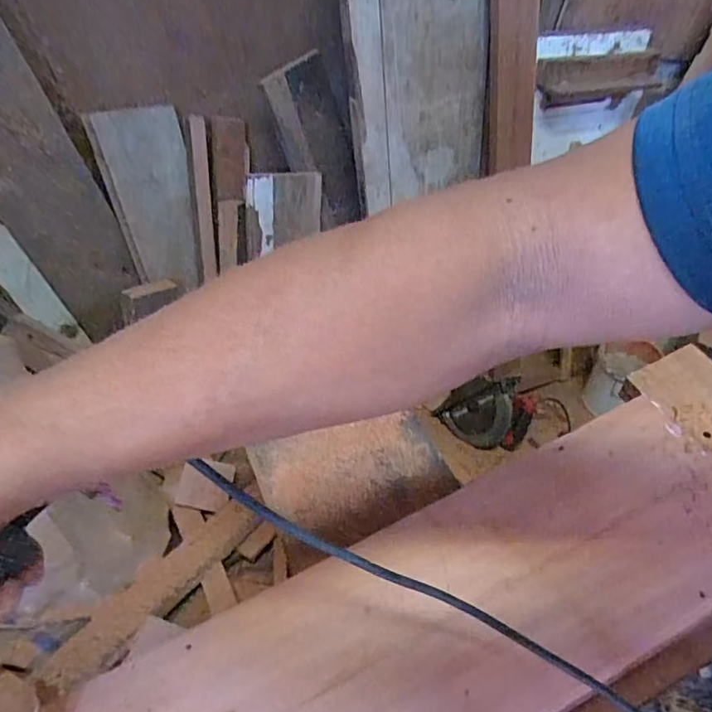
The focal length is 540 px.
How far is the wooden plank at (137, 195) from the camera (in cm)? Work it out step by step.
Opposite edges: (127, 109), (187, 289)
True size ≈ 41.8 cm
Size in pixels = √((187 - 127)² + (289 - 109)²) = 190 px
Depth = focal length × true size / size in pixels = 540 × 41.8 / 190 = 118.8 cm
